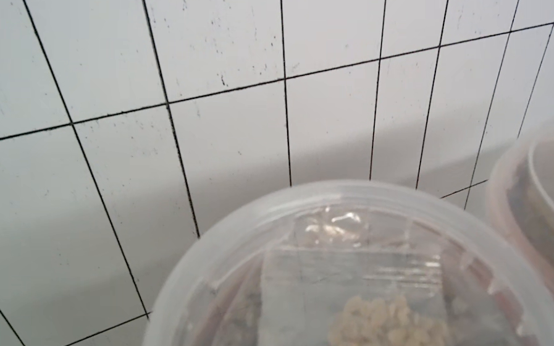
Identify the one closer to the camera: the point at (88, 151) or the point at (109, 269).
point at (88, 151)
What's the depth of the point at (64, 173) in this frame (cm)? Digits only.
26.0
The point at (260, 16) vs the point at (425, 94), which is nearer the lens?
point at (260, 16)
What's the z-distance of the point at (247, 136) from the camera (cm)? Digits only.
29.3
